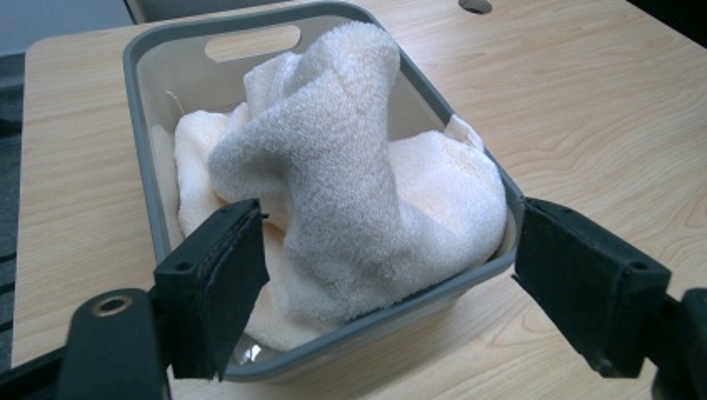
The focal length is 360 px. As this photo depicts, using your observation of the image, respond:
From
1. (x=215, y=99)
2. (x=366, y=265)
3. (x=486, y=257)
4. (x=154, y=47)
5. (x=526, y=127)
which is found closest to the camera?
(x=366, y=265)

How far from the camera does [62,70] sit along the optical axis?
37.0cm

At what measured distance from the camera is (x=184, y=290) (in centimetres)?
6.5

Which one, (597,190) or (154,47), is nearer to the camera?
(154,47)

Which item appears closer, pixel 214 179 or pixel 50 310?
pixel 214 179

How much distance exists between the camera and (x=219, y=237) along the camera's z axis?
7.7cm

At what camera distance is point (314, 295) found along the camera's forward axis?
166mm

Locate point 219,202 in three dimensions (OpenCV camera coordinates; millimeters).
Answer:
(-82, 1, 220)

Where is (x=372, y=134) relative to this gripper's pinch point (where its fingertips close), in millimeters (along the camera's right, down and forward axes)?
(-3, -32, 22)

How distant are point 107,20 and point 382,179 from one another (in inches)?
58.74

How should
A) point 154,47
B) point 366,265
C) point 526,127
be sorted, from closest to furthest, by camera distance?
point 366,265 < point 154,47 < point 526,127

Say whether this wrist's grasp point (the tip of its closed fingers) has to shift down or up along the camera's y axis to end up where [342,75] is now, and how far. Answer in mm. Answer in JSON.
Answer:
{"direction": "up", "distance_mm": 54}

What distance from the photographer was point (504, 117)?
382 millimetres

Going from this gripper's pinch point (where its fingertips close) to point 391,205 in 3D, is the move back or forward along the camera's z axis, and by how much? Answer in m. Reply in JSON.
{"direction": "forward", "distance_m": 0.024}

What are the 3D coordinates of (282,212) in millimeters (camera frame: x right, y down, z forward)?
(-39, 7, 200)

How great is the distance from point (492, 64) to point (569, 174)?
17.1 centimetres

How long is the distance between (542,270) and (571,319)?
13 mm

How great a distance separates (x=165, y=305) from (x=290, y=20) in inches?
11.82

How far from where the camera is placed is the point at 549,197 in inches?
12.81

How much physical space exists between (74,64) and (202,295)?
439 millimetres

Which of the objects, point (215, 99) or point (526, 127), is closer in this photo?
point (215, 99)

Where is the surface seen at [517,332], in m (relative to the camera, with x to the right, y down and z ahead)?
(0.115, 0.093, 0.253)

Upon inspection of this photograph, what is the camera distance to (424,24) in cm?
47.4

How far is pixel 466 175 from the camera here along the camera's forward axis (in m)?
0.208

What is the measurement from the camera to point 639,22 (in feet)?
1.710

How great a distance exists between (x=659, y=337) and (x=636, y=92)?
18.91 inches

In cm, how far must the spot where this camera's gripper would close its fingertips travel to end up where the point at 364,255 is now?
3.3
